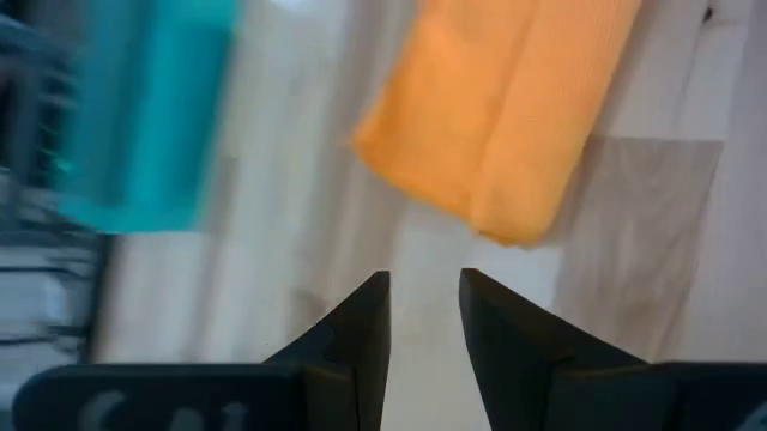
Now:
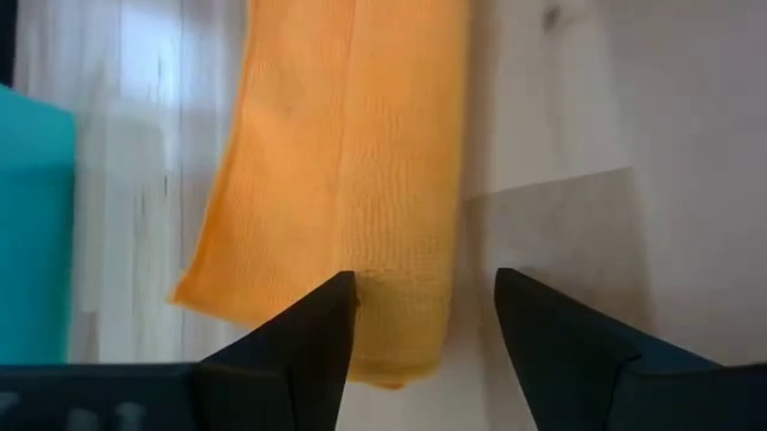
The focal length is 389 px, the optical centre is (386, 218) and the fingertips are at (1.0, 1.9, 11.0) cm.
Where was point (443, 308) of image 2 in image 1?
[556, 200]
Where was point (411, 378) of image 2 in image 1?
[516, 246]
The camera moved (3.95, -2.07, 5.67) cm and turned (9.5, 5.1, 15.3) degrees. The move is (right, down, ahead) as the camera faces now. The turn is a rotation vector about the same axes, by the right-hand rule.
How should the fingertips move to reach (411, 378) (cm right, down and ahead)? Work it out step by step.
In image 1: (516, 246)
Lens distortion: small
Corrected for the turn = (516, 246) rotated by (-9.5, -5.1, -15.3) degrees = (492, 279)
Disparity in y = 279 - 378 = -99 px
Pixels from centre = 279 - 218 = 61 px
Depth = (focal length * move down - pixels from centre * move ahead) / disparity = (389 * (-2.07) - 61 * 5.67) / (-99) = (-805.23 - 345.87) / (-99) = -1151.1 / (-99) = 11.6 cm
Right of the camera = (x - centre x) * depth / focal length = (411 - 386) * 11.6 / 389 = 0.7 cm
Down from the camera = (y - centre y) * depth / focal length = (378 - 218) * 11.6 / 389 = 4.8 cm
Offset = (right, down, depth) - fingertips = (0.7, 4.8, 11.6) - (1.0, 1.9, 11.0) = (-0.3, 2.9, 0.6) cm
Is that point where the fingertips would close? no
